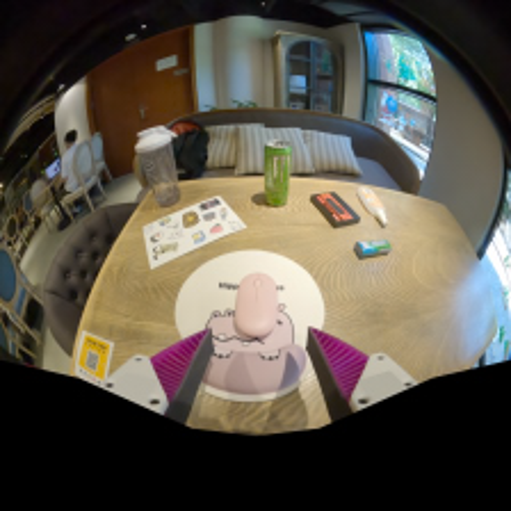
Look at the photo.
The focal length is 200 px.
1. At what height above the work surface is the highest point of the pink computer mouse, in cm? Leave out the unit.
2.0
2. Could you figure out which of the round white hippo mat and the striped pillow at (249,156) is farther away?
striped pillow
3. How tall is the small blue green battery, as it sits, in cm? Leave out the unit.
2.3
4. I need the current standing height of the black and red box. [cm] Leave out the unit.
1.6
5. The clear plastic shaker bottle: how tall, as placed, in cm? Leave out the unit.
20.2
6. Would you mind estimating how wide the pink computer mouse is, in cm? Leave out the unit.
5.6
